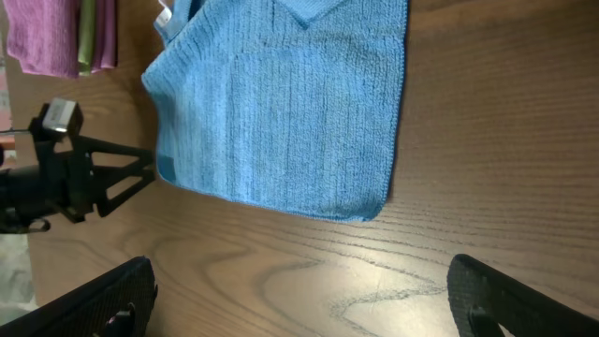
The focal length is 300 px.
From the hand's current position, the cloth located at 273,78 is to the left.
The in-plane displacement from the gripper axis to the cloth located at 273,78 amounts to 2cm left and 3cm up.
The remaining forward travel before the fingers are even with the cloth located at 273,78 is 23cm.
